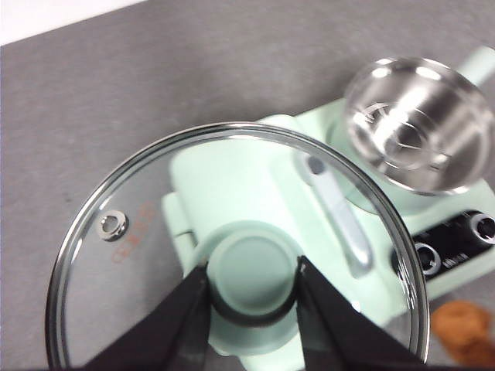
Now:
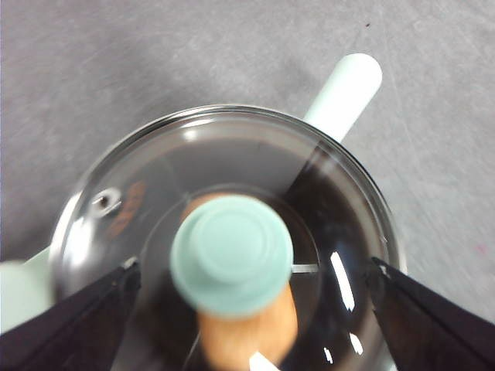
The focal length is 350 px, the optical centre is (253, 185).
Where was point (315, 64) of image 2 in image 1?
[446, 59]
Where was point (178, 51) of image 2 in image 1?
[358, 34]
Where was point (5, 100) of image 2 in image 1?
[251, 43]
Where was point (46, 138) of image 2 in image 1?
[274, 70]
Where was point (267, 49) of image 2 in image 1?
[416, 43]
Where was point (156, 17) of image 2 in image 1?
[347, 10]
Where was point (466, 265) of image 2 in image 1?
out of view
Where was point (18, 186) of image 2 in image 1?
[256, 93]
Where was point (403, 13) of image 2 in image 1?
out of view
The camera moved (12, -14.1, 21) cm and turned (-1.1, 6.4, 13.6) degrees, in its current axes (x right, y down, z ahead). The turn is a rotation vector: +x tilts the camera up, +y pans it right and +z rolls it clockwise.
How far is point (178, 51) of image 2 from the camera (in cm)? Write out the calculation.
In image 1: (358, 34)
Lens distortion: small
Corrected for the turn = (358, 34) rotated by (1.1, -6.4, -13.6) degrees = (279, 14)
Shift in x = 279 - 178 = 101 px
Pixels from centre = 279 - 253 = 26 px
Depth = (focal length · move right - pixels from centre · move ahead) / shift = (350 · 12 - 26 · 21) / 101 = (4200 - 546) / 101 = 3654 / 101 = 36.2 cm
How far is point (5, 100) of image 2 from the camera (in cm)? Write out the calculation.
In image 1: (251, 43)
Lens distortion: small
Corrected for the turn = (251, 43) rotated by (1.1, -6.4, -13.6) degrees = (177, 43)
Shift in x = 177 - 5 = 172 px
Pixels from centre = 177 - 253 = -76 px
Depth = (focal length · move right - pixels from centre · move ahead) / shift = (350 · 12 - (-76) · 21) / 172 = (4200 - (-1596)) / 172 = 5796 / 172 = 33.7 cm
